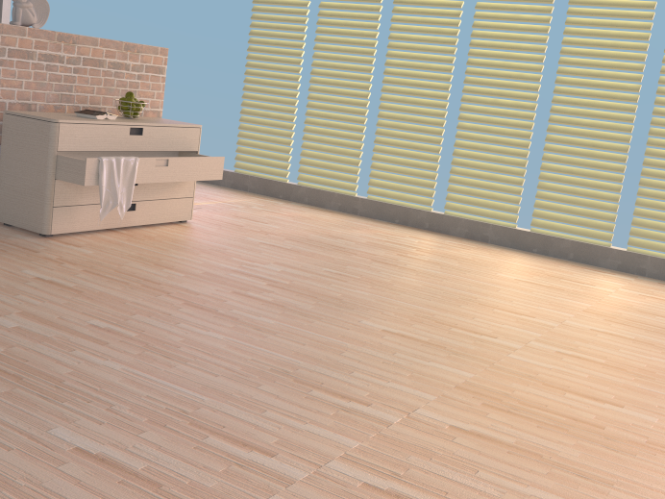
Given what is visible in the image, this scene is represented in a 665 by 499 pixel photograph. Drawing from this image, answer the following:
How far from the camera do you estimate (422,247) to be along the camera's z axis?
18.1ft

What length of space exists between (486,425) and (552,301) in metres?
1.97

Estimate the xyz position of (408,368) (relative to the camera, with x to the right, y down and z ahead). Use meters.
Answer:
(0.27, 0.42, 3.04)

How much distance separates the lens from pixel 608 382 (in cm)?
321

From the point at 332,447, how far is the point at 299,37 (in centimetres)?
491

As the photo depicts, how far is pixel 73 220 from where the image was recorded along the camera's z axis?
444cm

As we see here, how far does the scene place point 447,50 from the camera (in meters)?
6.08

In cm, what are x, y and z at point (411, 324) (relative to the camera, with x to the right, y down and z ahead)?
(33, 32, 363)

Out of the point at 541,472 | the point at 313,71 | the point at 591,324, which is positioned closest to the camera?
the point at 541,472

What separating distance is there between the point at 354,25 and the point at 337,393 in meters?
4.31

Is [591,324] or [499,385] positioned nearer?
[499,385]

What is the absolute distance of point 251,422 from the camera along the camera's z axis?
2.38 meters

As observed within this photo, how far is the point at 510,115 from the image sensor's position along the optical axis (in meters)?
5.88

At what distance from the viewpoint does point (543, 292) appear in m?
4.63

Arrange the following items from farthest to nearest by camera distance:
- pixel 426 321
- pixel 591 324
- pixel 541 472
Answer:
1. pixel 591 324
2. pixel 426 321
3. pixel 541 472

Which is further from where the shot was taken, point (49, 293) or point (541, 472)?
point (49, 293)

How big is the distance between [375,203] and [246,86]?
1.54m

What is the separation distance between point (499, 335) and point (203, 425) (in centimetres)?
171

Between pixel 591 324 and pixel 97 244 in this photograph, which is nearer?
pixel 591 324

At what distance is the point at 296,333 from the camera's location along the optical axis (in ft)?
10.8

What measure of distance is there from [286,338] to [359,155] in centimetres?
351

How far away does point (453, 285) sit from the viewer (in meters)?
4.51

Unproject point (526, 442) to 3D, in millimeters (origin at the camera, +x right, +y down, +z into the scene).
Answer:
(560, 559, 2522)
